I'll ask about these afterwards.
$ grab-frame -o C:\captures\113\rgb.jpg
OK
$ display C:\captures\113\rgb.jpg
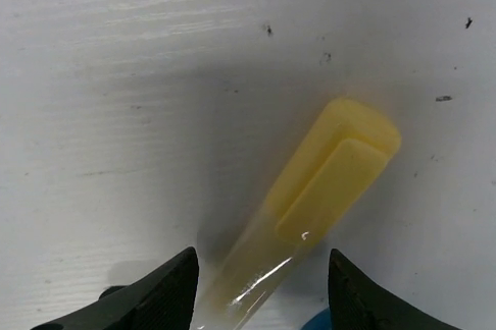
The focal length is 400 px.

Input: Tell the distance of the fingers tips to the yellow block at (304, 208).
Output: 3.8 cm.
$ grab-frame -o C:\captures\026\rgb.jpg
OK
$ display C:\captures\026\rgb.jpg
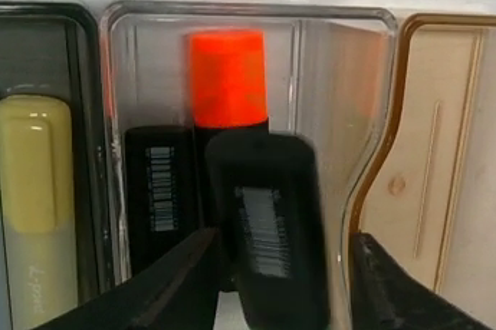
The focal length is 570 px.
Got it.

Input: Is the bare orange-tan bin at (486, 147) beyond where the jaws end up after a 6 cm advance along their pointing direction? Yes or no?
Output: Yes.
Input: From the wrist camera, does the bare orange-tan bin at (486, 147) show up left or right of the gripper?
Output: Right.
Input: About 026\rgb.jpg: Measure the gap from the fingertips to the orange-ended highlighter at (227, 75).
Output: 7.1 cm.
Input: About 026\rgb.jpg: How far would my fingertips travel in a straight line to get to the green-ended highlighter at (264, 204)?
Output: 2.3 cm.
